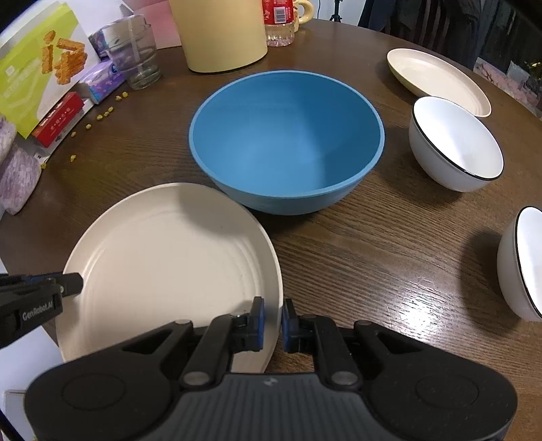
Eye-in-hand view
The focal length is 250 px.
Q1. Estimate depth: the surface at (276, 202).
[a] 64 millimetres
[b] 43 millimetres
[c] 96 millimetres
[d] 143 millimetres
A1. d

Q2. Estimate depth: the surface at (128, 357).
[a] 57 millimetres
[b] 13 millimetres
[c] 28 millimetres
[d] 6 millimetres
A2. a

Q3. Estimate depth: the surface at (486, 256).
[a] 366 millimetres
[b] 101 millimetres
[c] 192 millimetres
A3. c

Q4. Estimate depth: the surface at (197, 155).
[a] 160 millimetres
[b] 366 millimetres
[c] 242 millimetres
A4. a

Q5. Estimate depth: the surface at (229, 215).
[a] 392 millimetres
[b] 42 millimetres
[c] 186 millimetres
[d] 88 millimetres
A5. c

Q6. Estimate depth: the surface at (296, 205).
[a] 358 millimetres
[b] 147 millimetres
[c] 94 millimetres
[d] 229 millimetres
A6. b

